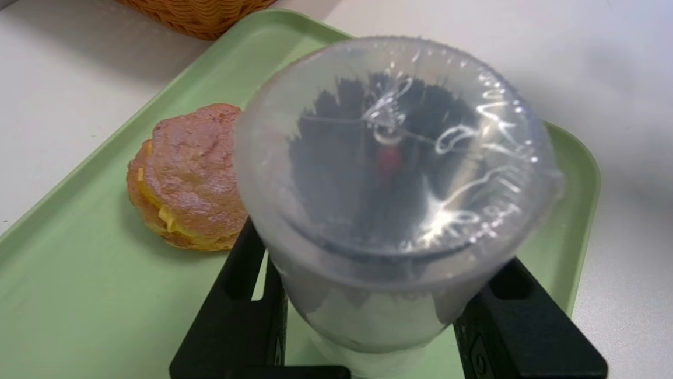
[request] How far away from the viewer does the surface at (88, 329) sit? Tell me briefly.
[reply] 17.7 centimetres from the camera.
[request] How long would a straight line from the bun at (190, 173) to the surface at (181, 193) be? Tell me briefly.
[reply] That's roughly 1.1 centimetres.
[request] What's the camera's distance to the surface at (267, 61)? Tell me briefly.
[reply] I'd say 27.6 centimetres.
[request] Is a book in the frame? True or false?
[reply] false
